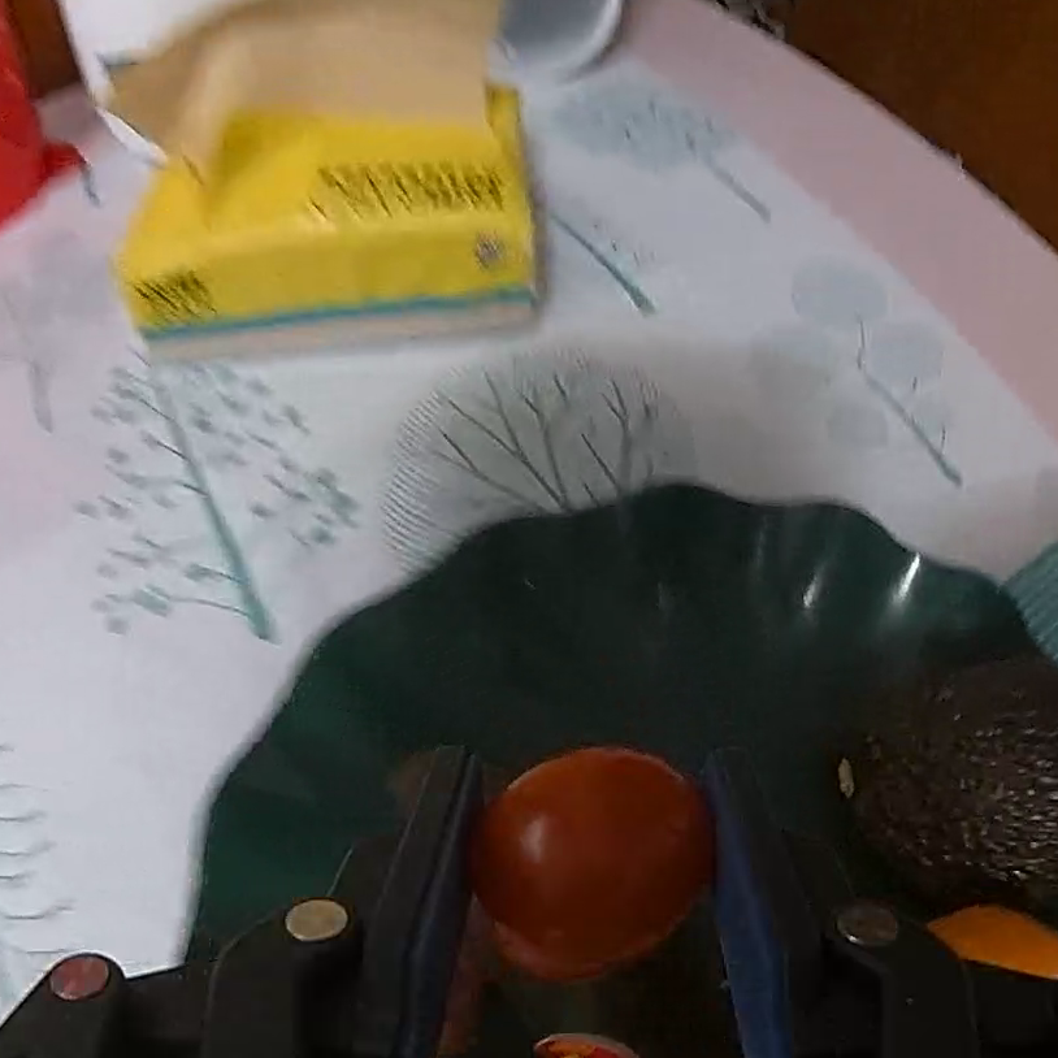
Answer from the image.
<question>which of the yellow tissue pack at (341, 186) and the tomato at (594, 855) does the camera see from farther away</question>
<answer>The yellow tissue pack</answer>
<question>is the tomato at (594, 855) over 6.1 cm wide</question>
<answer>No</answer>
